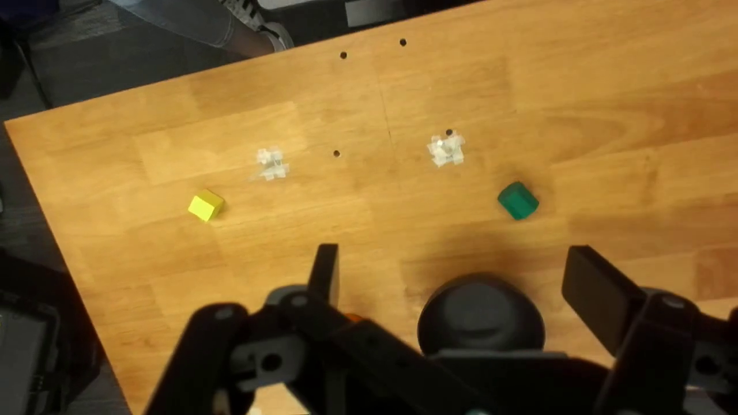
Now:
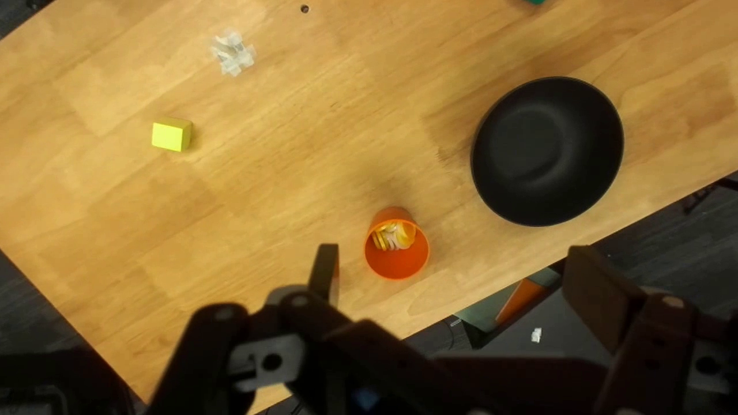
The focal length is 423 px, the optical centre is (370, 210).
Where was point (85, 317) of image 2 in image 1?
[96, 303]
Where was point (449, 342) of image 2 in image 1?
hidden
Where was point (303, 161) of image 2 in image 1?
[298, 257]
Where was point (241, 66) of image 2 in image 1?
[274, 175]
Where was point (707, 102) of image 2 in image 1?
hidden
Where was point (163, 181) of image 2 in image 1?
[188, 232]
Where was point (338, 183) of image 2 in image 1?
hidden
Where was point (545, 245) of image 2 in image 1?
hidden
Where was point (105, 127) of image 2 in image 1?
[159, 180]
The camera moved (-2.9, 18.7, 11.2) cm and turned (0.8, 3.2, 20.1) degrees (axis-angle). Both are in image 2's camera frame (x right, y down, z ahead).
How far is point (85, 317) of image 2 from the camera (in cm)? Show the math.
Match in image 1: (96, 303)
Lens distortion: small
Without the rotation = (96, 303) rotated by (-0.8, -3.2, -20.1) degrees = (113, 409)
Parallax in y = 409 - 317 = 92 px
Pixels from centre = 409 - 210 = 199 px
Depth = (focal length × move down - pixels from centre × move ahead) / parallax = (423 × 18.7 - 199 × 11.2) / 92 = (7910.1 - 2228.8) / 92 = 5681.3 / 92 = 61.8 cm
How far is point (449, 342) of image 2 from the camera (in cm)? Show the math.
Match in image 1: hidden, so can't triangulate
Estimated depth ≈ 161.0 cm
